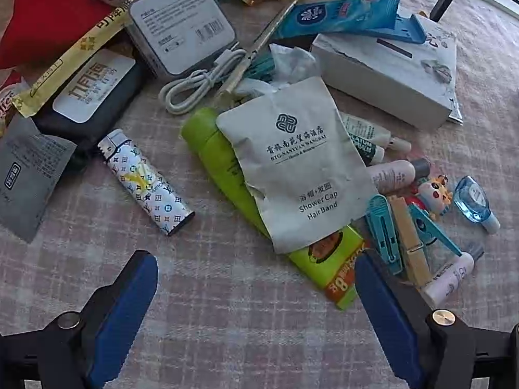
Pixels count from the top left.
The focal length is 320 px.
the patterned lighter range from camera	18.9 centimetres.
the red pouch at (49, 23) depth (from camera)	20.1 centimetres.
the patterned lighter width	2.3 centimetres.
